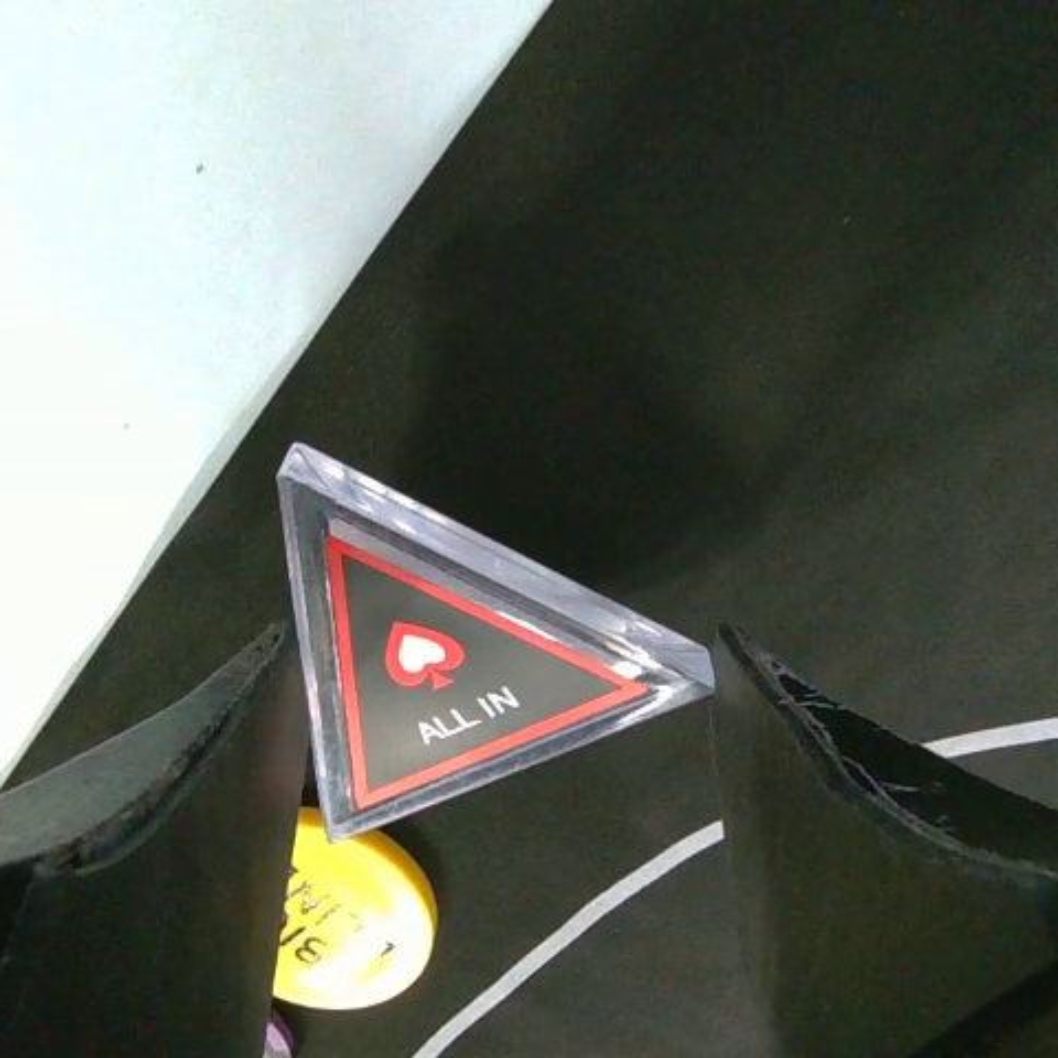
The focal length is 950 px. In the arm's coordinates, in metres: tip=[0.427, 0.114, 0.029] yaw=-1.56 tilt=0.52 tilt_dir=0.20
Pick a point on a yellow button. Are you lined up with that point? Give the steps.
Yellow button: at (360, 902)
Where the gripper would land: (518, 643)
Offset right in the picture ~ -0.034 m
Offset up in the picture ~ -0.068 m
Picture right, in the arm's axes = (cos(yaw), sin(yaw)) = (cos(-1.56), sin(-1.56)) = (0.011, -1.000)
Picture up, in the arm's axes = (-sin(yaw), cos(yaw)) = (1.000, 0.011)
Move = offset right * picture right + offset up * picture up = -0.034 * (0.011, -1.000) + (-0.068) * (1.000, 0.011) = (-0.068, 0.033) m
Goal = tip + move = (0.427, 0.114) + (-0.068, 0.033) = (0.359, 0.147) m
Distance to move = sqrt((-0.068)**2 + 0.033**2) = 0.076 m
Lined up (within 0.02 m)? 0.076 >= 0.02, so no
